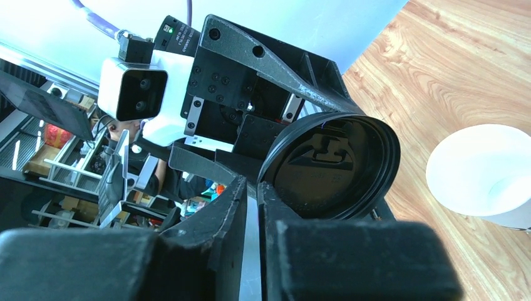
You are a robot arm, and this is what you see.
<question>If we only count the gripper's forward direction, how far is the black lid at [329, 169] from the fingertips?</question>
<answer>16 mm</answer>
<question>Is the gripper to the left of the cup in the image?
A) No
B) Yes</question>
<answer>B)</answer>
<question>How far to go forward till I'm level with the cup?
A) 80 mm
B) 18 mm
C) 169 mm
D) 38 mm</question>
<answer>A)</answer>
